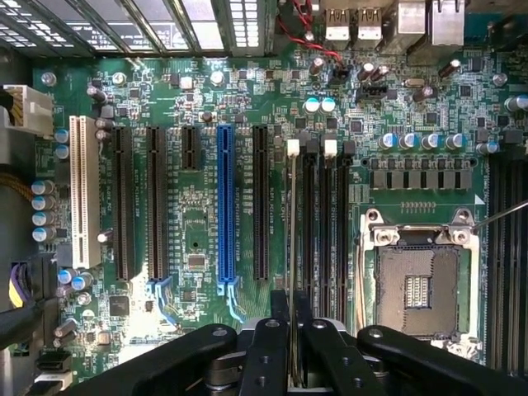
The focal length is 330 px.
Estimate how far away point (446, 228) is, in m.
0.192
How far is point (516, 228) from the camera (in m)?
0.197
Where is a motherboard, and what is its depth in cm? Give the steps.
Location: (241, 179)
Edge pixels: (40, 220), (486, 199)
Size in pixels = sqrt((486 - 40)^2 + (220 - 199)^2) = 446 px
Actual size: about 26.7 cm
Distance from the camera = focal length * actual size / size in pixels = 330 * 26.7 / 446 = 19.8 cm
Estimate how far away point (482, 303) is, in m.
0.200
